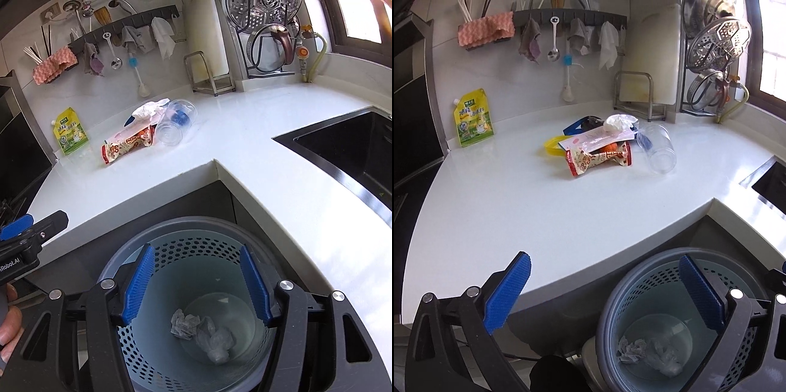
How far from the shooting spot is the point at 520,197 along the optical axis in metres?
0.264

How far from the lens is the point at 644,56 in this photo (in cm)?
48.1

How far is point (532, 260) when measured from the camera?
0.178 metres

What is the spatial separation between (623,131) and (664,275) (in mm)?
278

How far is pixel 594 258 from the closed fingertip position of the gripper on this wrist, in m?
0.055

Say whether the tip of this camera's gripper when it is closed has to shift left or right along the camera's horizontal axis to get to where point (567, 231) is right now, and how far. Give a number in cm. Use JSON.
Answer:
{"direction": "left", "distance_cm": 3.7}

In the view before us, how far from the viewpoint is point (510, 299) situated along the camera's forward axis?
0.264ft

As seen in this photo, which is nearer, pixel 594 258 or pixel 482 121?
pixel 594 258

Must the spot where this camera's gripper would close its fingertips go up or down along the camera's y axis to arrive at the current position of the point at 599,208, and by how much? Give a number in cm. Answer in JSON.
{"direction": "up", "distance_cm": 2.3}

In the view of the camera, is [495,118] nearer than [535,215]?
No

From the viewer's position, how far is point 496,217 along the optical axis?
231mm

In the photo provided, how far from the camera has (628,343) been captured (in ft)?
1.016

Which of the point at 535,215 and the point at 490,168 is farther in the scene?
the point at 490,168

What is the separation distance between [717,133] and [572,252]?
2.059ft

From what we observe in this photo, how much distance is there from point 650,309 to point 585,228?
287 mm

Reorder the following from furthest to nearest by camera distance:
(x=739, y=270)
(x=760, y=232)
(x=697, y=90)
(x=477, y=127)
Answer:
1. (x=477, y=127)
2. (x=697, y=90)
3. (x=739, y=270)
4. (x=760, y=232)

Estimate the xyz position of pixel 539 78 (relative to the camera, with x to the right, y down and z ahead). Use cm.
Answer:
(-18.4, -40.8, 53.3)

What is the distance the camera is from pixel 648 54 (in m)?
0.461

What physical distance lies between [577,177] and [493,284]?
0.237 m

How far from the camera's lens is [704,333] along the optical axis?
10.57 inches

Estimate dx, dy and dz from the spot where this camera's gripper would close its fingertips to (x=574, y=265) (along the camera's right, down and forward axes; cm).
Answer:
(-2.6, 2.9, 4.5)

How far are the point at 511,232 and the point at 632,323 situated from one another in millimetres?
337

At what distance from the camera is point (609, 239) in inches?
7.76

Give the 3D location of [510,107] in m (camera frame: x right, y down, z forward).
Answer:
(-0.280, -0.307, 0.545)

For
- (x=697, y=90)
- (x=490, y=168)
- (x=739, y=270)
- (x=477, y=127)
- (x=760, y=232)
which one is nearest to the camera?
(x=760, y=232)

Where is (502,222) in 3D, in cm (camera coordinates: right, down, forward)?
(-11.6, 3.4, 22.3)

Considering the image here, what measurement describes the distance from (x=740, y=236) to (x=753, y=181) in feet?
0.534
